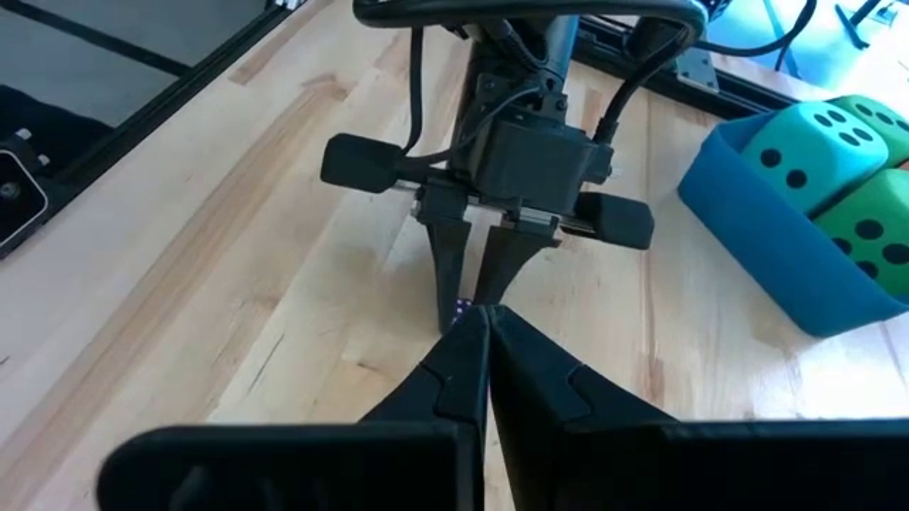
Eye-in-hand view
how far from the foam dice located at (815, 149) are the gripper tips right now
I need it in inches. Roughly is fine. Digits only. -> 16
